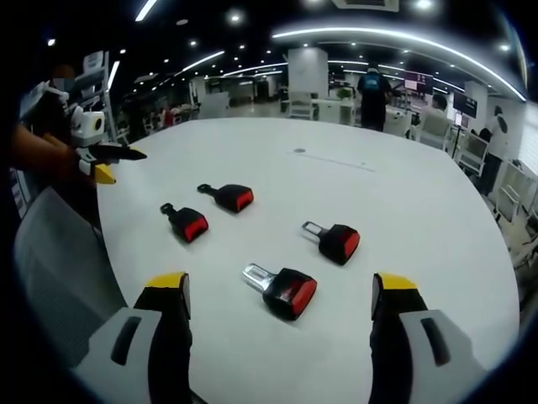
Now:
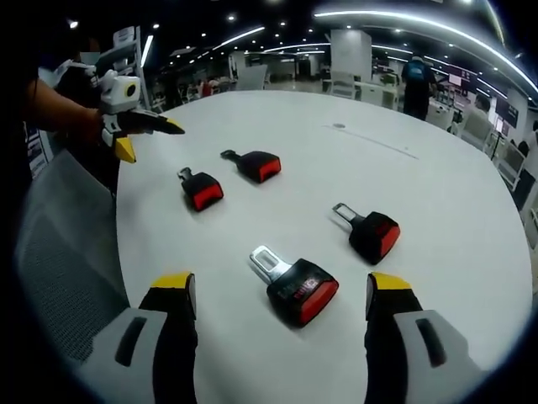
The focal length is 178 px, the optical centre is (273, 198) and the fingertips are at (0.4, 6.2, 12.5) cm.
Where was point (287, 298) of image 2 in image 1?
[279, 297]
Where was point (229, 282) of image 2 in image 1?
[229, 296]
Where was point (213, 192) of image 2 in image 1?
[200, 224]
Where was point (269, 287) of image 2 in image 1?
[264, 294]
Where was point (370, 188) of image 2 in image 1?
[331, 204]
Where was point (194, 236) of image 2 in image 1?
[190, 263]
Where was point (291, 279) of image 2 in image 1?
[280, 284]
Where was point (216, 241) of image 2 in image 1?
[210, 265]
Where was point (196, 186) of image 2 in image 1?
[184, 220]
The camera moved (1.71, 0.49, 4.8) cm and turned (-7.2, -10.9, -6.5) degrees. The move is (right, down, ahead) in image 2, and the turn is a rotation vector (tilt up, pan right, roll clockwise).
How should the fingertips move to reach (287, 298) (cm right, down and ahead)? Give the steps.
In image 1: (279, 297)
Lens distortion: too large to triangulate
Depth ≈ 12.5 cm
Right of the camera ≈ 1.1 cm
Down from the camera ≈ 7.9 cm
From the fingertips = (right, down, depth) - fingertips = (1.1, 7.9, 12.5) - (0.4, 6.2, 12.5) = (0.7, 1.7, 0.0) cm
Would the fingertips close on that exact spot? maybe
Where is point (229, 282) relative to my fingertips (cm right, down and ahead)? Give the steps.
In image 1: (229, 296)
Lens distortion: too large to triangulate
Depth ≈ 16.4 cm
Right of the camera ≈ -4.5 cm
Down from the camera ≈ 8.6 cm
From the fingertips = (right, down, depth) - fingertips = (-4.5, 8.6, 16.4) - (0.4, 6.2, 12.5) = (-4.9, 2.4, 3.9) cm
Would the fingertips close on that exact spot? no
